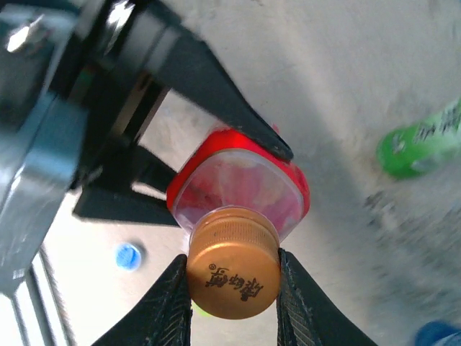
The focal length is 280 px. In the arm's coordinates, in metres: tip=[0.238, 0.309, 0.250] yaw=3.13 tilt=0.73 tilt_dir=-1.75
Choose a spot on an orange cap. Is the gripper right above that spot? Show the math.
Orange cap: at (235, 268)
Going straight down, the gripper lands at: (234, 267)
Offset right in the image ~ -0.002 m
Offset up in the image ~ 0.001 m
Image right, in the arm's axes = (cos(yaw), sin(yaw)) = (cos(3.13), sin(3.13)) = (-1.000, 0.012)
Image up, in the arm's axes = (-sin(yaw), cos(yaw)) = (-0.012, -1.000)
Move = offset right * image right + offset up * image up = -0.002 * (-1.000, 0.012) + 0.001 * (-0.012, -1.000) = (0.002, -0.001) m
New position = tip + move = (0.238, 0.309) + (0.002, -0.001) = (0.240, 0.308) m
Distance to move = sqrt(0.002**2 + (-0.001)**2) = 0.002 m
Lined up (within 0.02 m)? 0.002 < 0.02, so yes
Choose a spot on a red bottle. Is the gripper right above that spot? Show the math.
Red bottle: at (245, 182)
Going straight down, the gripper lands at: (234, 267)
Offset right in the image ~ 0.007 m
Offset up in the image ~ 0.033 m
Image right, in the arm's axes = (cos(yaw), sin(yaw)) = (cos(3.13), sin(3.13)) = (-1.000, 0.012)
Image up, in the arm's axes = (-sin(yaw), cos(yaw)) = (-0.012, -1.000)
Move = offset right * image right + offset up * image up = 0.007 * (-1.000, 0.012) + 0.033 * (-0.012, -1.000) = (-0.007, -0.033) m
New position = tip + move = (0.238, 0.309) + (-0.007, -0.033) = (0.231, 0.276) m
Distance to move = sqrt((-0.007)**2 + (-0.033)**2) = 0.034 m
Lined up (within 0.02 m)? 0.034 >= 0.02, so no
